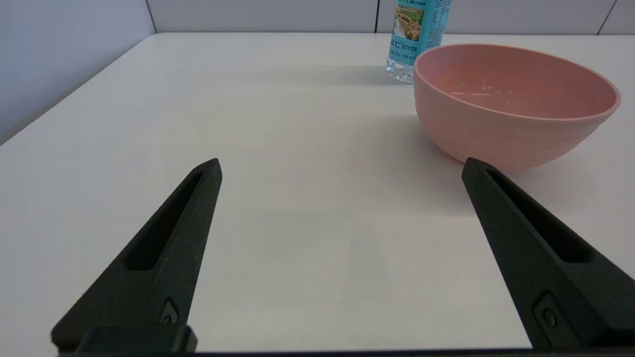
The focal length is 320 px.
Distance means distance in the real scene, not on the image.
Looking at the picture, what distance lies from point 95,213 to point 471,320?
269 millimetres

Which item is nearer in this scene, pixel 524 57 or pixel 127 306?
pixel 127 306

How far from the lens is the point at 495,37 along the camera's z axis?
1.856ft

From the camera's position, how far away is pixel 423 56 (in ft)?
0.937

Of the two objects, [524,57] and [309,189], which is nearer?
[309,189]

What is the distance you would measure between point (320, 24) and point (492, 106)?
37.3cm

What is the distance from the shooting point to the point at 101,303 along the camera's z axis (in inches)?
2.54

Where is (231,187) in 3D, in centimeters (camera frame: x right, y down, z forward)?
(-7.5, 0.4, 26.4)

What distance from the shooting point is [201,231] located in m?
0.097

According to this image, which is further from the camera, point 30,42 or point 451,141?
point 30,42

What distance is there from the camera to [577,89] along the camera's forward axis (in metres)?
0.267

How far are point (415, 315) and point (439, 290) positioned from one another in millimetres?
24

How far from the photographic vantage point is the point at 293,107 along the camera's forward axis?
14.46 inches

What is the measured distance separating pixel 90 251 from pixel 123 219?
3.0 centimetres

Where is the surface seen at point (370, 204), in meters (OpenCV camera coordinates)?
(0.037, 0.016, 0.249)

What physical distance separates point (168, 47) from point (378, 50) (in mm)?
340

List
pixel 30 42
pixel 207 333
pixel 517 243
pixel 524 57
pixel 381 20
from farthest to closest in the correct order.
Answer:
pixel 381 20 > pixel 30 42 > pixel 524 57 > pixel 207 333 > pixel 517 243

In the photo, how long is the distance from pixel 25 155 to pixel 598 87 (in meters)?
0.499

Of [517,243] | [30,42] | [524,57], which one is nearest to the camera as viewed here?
[517,243]

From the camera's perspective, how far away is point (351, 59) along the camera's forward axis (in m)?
0.479

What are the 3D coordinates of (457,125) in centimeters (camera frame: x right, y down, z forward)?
(9.9, -4.2, 23.3)

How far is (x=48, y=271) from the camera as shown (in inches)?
7.97

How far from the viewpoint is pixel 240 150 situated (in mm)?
302
